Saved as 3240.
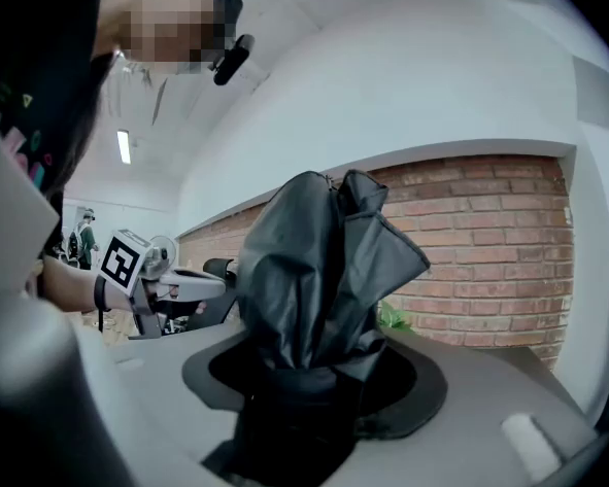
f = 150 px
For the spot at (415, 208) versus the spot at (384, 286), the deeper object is the spot at (415, 208).
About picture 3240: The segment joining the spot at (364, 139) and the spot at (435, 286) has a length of 56.9 cm.
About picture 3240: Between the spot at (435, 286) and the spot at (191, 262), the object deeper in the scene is the spot at (191, 262).
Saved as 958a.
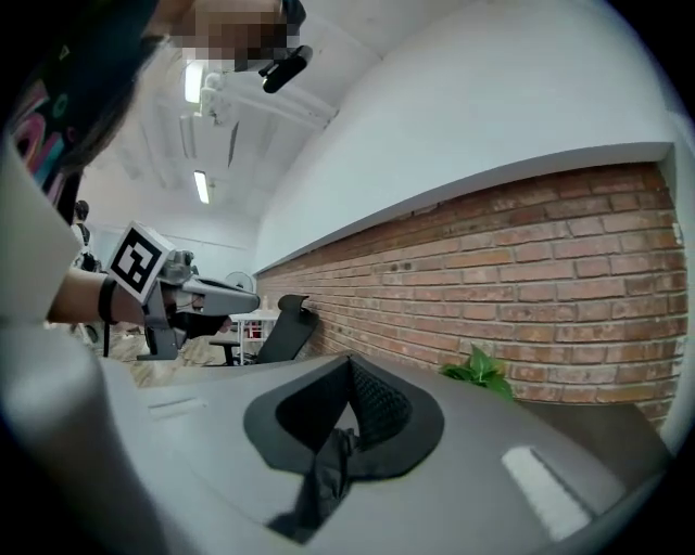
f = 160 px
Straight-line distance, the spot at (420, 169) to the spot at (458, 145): 15.4 cm.
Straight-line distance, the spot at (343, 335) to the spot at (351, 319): 12.2 cm.
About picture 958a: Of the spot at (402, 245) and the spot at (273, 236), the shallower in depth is the spot at (402, 245).
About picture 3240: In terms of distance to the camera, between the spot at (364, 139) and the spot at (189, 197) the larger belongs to the spot at (189, 197).
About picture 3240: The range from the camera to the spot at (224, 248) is 141.5 cm.
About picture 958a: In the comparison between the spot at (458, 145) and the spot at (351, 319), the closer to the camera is the spot at (458, 145).
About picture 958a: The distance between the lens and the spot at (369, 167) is 71.6 cm.
